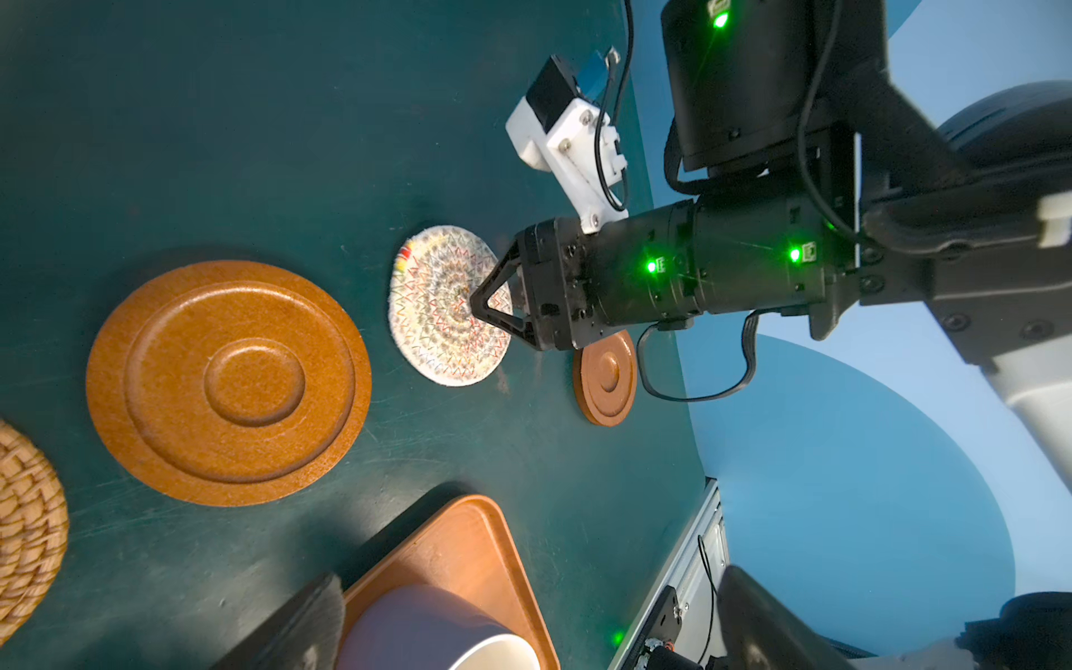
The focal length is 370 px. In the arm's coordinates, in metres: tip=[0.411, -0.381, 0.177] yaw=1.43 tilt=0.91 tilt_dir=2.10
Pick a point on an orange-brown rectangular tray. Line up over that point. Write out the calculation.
Orange-brown rectangular tray: at (459, 554)
Where the gripper would land: (321, 481)
Offset right in the picture ~ 0.094 m
Offset up in the picture ~ -0.065 m
Picture right, in the arm's axes = (cos(yaw), sin(yaw)) = (cos(1.43), sin(1.43)) = (0.140, 0.990)
Picture up, in the arm's axes = (-sin(yaw), cos(yaw)) = (-0.990, 0.140)
Move = offset right * picture right + offset up * picture up = 0.094 * (0.140, 0.990) + (-0.065) * (-0.990, 0.140) = (0.078, 0.084) m
Target = tip + move = (0.411, -0.381) + (0.078, 0.084) = (0.489, -0.297) m
Distance to move = sqrt(0.078**2 + 0.084**2) = 0.115 m
Lined up already (within 0.02 m)? 0.115 >= 0.02, so no
